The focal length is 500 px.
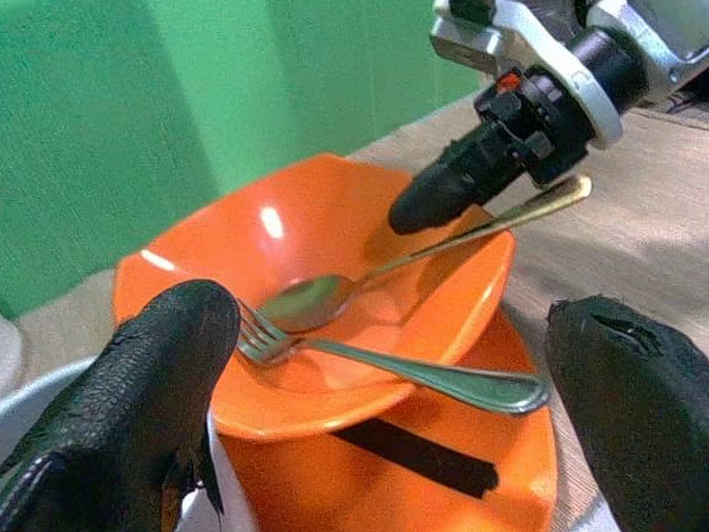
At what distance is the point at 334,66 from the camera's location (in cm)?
42.4

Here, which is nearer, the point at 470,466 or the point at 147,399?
the point at 147,399

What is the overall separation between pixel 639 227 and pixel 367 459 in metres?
0.24

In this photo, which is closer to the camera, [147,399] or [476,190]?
[147,399]

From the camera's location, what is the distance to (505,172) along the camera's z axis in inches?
9.50

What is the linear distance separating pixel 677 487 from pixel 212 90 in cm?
37.5

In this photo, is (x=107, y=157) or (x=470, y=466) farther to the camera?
(x=107, y=157)

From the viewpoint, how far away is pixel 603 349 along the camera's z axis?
8.2 centimetres

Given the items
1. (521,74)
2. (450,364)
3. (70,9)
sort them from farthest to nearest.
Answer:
(70,9)
(521,74)
(450,364)

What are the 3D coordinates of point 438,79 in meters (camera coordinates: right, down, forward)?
(0.085, -0.188, 0.504)

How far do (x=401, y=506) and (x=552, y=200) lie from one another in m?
0.15

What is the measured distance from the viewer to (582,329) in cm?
8.9

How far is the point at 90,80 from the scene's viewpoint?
323 millimetres

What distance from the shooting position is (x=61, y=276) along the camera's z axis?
1.208 feet

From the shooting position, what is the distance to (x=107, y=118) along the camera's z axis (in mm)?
338

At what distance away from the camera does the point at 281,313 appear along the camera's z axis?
29.7 centimetres

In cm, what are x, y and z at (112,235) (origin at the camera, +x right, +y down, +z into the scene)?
(-18.4, -2.3, 37.6)

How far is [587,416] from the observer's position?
0.09 meters

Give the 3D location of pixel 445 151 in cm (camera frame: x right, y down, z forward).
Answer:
(4.5, -5.7, 25.2)

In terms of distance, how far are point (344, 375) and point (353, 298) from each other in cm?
5.3

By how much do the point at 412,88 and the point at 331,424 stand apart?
0.39 metres

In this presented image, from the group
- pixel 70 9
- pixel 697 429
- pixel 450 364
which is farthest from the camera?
pixel 70 9
